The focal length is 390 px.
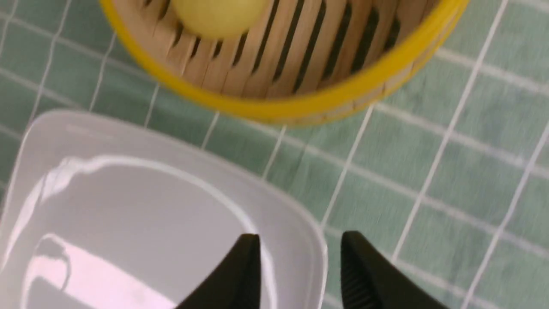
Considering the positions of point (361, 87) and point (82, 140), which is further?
point (82, 140)

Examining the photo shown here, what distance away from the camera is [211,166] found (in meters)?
0.261

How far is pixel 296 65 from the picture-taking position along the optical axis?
244mm

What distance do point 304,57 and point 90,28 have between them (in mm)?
185

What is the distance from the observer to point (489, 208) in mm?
243

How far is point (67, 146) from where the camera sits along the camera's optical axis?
28.7 centimetres

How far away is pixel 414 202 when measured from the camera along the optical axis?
9.98 inches

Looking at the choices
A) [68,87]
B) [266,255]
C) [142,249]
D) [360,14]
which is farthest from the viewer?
[68,87]

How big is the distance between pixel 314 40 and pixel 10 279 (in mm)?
304

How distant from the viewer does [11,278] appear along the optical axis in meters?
0.315

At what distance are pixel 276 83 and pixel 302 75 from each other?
0.056 ft

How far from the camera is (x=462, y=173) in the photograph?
24.6 centimetres

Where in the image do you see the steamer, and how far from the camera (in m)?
[300,107], 0.190 m

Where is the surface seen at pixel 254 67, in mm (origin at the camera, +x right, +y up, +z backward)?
(-18, 62, -253)

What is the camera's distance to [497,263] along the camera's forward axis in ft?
0.793

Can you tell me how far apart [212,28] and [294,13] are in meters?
0.053

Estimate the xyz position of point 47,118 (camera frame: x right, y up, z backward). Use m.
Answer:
(-0.171, 0.032, -0.284)

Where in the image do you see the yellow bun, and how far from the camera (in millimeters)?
[218, 14], 224 millimeters

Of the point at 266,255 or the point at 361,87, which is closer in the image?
the point at 361,87
